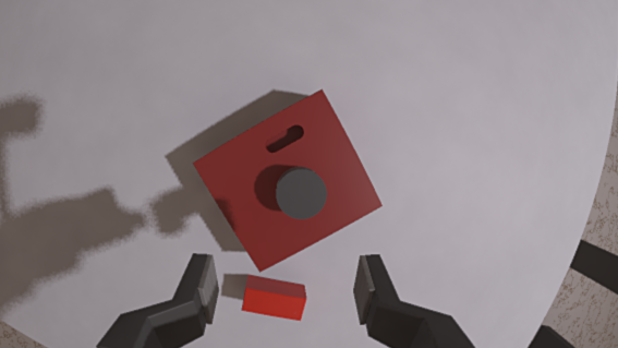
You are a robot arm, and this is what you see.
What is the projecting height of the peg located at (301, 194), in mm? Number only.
19
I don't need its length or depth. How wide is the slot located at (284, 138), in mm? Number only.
10
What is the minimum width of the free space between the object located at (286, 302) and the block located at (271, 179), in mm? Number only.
23
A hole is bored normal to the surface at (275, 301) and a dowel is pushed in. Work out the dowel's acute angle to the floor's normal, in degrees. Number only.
0
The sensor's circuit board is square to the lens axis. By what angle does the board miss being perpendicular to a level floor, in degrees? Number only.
81
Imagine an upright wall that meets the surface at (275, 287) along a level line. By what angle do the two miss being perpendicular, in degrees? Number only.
89
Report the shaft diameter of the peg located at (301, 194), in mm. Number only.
33
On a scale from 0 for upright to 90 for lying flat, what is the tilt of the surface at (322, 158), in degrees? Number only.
90
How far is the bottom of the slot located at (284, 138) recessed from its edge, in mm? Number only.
14
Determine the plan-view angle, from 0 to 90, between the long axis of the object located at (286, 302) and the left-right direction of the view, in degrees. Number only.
13
